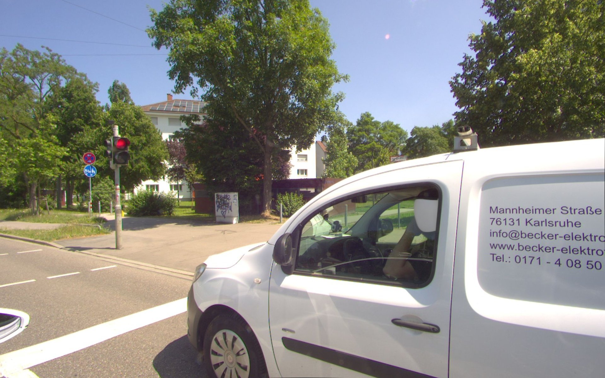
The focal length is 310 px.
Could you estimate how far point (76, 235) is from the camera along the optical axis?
10655 mm

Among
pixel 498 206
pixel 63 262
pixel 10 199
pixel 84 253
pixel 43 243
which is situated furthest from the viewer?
pixel 10 199

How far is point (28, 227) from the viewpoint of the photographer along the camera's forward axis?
13888mm

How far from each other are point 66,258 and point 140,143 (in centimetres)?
2532

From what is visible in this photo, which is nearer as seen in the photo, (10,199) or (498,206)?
(498,206)

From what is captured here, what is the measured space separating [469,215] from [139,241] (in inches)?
405

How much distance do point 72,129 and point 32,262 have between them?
36601mm

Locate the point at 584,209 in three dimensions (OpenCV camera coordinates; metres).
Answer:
(1.20, 0.06, 1.31)

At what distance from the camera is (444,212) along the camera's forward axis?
5.36ft

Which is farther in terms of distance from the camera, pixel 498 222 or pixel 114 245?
pixel 114 245

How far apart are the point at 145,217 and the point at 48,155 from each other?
21.2 ft

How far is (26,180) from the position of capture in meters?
34.2

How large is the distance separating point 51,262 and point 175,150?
102ft

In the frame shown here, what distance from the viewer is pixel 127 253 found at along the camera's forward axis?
26.5ft

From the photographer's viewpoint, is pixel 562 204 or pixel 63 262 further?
pixel 63 262

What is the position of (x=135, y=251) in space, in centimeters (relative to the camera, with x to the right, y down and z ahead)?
(-443, 145, 820)

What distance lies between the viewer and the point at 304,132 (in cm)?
1633

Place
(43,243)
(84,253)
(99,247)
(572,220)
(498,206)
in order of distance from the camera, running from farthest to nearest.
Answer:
(43,243) → (99,247) → (84,253) → (498,206) → (572,220)

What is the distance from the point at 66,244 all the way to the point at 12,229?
5848 mm

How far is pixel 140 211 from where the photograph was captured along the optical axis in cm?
1961

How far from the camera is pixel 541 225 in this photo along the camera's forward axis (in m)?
1.37

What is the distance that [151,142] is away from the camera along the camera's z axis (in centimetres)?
3040

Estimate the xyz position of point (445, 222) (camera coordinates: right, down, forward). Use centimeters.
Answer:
(84, 16, 182)
